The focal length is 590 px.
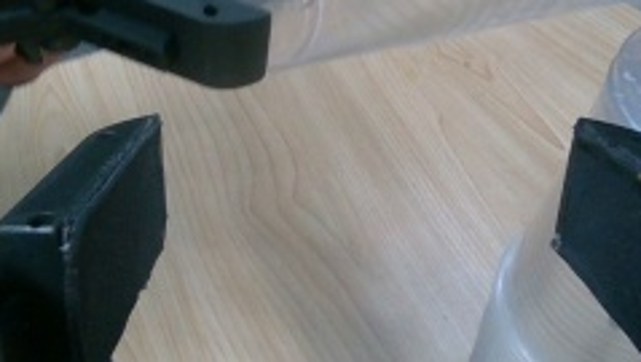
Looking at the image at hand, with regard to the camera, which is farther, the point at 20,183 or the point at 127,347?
the point at 20,183

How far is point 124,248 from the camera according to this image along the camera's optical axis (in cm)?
8.2

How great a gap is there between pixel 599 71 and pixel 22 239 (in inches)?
16.16

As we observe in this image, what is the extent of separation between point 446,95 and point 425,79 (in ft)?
0.067

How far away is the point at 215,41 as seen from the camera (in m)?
0.116

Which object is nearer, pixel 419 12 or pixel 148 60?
pixel 419 12

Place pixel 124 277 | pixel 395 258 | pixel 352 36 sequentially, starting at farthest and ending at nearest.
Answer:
1. pixel 395 258
2. pixel 352 36
3. pixel 124 277

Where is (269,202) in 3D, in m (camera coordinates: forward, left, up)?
(0.338, 0.030, -0.012)

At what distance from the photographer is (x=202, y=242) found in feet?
1.056

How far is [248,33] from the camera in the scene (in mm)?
116

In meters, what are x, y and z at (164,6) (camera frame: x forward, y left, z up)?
(0.112, 0.031, 0.035)

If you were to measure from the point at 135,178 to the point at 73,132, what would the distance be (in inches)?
12.93

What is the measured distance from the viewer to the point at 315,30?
114mm

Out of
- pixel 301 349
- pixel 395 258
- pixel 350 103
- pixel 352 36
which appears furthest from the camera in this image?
pixel 350 103

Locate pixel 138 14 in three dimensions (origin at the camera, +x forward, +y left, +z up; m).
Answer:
(0.116, 0.038, 0.034)

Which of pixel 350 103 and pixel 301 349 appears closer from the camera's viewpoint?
pixel 301 349

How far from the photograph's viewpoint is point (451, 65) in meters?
0.408

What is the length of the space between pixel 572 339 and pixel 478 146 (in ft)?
0.674

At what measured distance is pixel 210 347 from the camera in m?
0.284

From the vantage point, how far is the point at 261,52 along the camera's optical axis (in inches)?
4.82

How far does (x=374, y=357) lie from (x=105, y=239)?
0.221 meters

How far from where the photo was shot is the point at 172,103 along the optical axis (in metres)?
0.397

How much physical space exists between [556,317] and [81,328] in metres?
0.139
